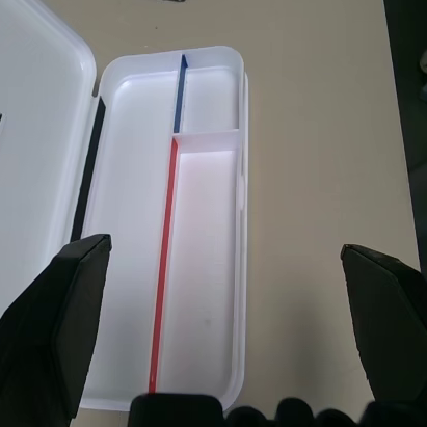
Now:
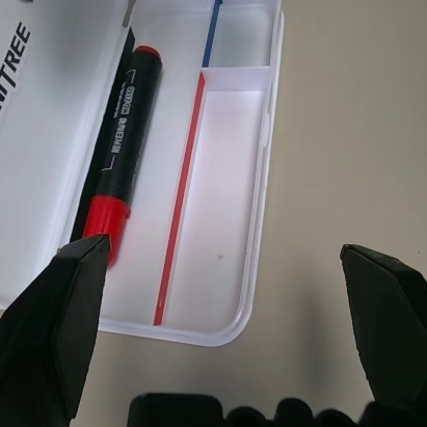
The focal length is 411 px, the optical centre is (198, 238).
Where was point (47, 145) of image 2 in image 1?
[25, 224]
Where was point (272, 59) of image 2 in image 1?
[241, 120]
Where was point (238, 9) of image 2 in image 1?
[203, 72]
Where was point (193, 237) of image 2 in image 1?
[179, 304]
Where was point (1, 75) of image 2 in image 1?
out of view
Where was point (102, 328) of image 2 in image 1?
[94, 407]
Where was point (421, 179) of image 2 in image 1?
[393, 230]
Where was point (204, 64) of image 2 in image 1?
[175, 128]
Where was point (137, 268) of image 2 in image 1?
[126, 340]
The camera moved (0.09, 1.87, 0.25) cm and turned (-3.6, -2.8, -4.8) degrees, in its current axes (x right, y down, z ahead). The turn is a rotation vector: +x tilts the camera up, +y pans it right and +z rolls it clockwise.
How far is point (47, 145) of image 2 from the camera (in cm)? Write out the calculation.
Same point in image 1: (25, 224)
Lens distortion: small
Corrected for the turn = (25, 224) rotated by (3.6, 2.8, 4.8) degrees = (50, 185)
Shift in y = 185 − 145 = 40 px
Pixels from centre = 185 − 238 = -53 px
Depth = (focal length × move down − pixels from centre × move ahead) / shift = (411 × 1.87 − (-53) × 0.25) / 40 = (768.57 − (-13.25)) / 40 = 781.82 / 40 = 19.5 cm
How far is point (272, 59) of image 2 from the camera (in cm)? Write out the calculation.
Same point in image 1: (241, 120)
Lens distortion: small
Corrected for the turn = (241, 120) rotated by (3.6, 2.8, 4.8) degrees = (274, 96)
Shift in y = 96 − 59 = 37 px
Pixels from centre = 96 − 238 = -142 px
Depth = (focal length × move down − pixels from centre × move ahead) / shift = (411 × 1.87 − (-142) × 0.25) / 37 = (768.57 − (-35.5)) / 37 = 804.07 / 37 = 21.7 cm
